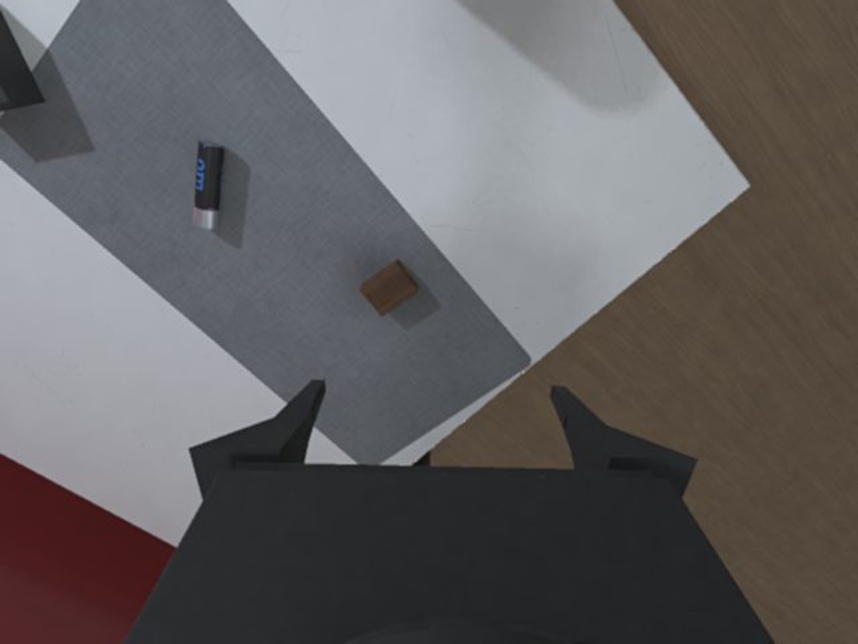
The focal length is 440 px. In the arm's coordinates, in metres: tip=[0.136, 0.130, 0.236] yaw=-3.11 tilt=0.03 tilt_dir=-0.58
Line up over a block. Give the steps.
Block: at (389, 287)
Where the gripper would land: (438, 238)
Offset right in the image ≈ -0.040 m
Offset up in the image ≈ -0.040 m
Image right, in the arm's axes = (cos(yaw), sin(yaw)) = (cos(-3.11), sin(-3.11)) = (-1.000, -0.032)
Image up, in the arm's axes = (-sin(yaw), cos(yaw)) = (0.032, -1.000)
Move = offset right × image right + offset up × image up = -0.040 × (-1.000, -0.032) + (-0.040) × (0.032, -1.000) = (0.039, 0.041) m
Target = tip + move = (0.136, 0.130) + (0.039, 0.041) = (0.175, 0.171) m
Distance to move = √(0.039² + 0.041²) = 0.057 m
Already lined up (within 0.02 m)? 0.057 ≥ 0.02, so no
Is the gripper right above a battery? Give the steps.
Battery: at (208, 184)
Where the gripper would land: (438, 238)
Offset right in the image ≈ -0.180 m
Offset up in the image ≈ 0.041 m
Image right, in the arm's axes = (cos(yaw), sin(yaw)) = (cos(-3.11), sin(-3.11)) = (-1.000, -0.032)
Image up, in the arm's axes = (-sin(yaw), cos(yaw)) = (0.032, -1.000)
Move = offset right × image right + offset up × image up = -0.180 × (-1.000, -0.032) + 0.041 × (0.032, -1.000) = (0.181, -0.035) m
Target = tip + move = (0.136, 0.130) + (0.181, -0.035) = (0.317, 0.095) m
Distance to move = √(0.181² + (-0.035)²) = 0.184 m
Lined up (within 0.02 m)? 0.184 ≥ 0.02, so no
